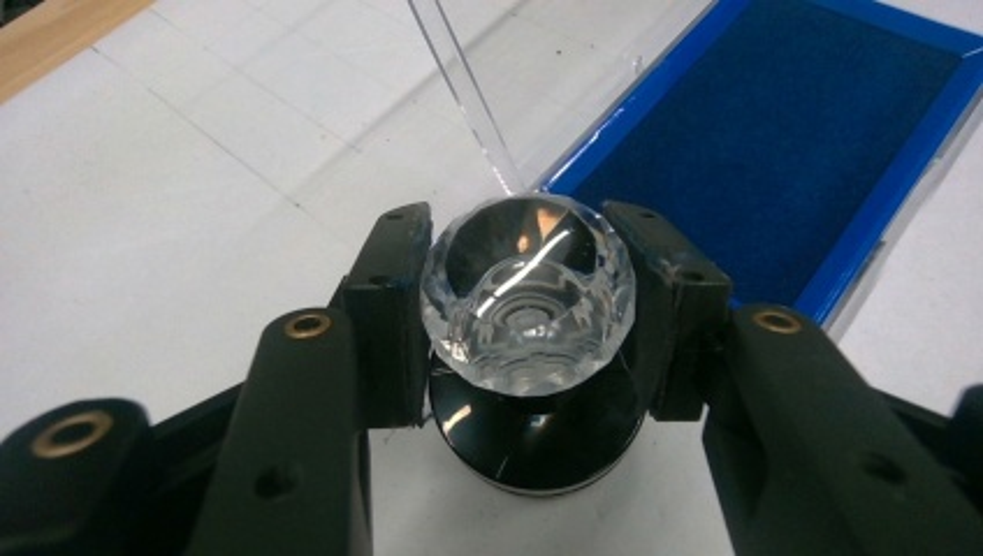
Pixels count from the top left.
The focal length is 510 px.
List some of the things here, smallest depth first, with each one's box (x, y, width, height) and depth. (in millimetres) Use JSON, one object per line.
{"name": "black round base", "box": [429, 359, 216, 137], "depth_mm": 113}
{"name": "blue tray", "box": [545, 0, 438, 322], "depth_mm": 151}
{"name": "clear plastic strip", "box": [408, 0, 121, 195], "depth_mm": 210}

